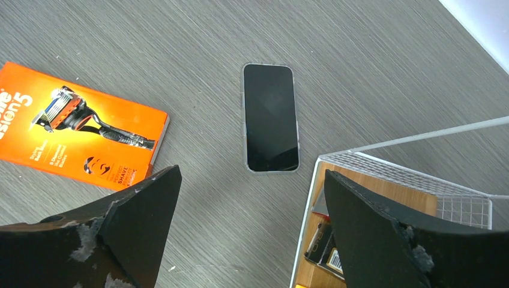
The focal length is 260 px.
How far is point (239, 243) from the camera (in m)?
0.319
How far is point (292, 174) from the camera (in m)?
0.348
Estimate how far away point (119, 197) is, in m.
0.098
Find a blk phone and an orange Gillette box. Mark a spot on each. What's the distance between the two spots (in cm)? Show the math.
Blk phone: at (271, 139), depth ≈ 33.8 cm
Orange Gillette box: at (81, 134), depth ≈ 28.0 cm
Offset across the image ≈ 20.9 cm
Depth offset = 33.8 - 28.0 = 5.8 cm
Straight-line distance = √(offset across the image² + depth offset²) = √(20.9² + 5.8²) = 21.7 cm
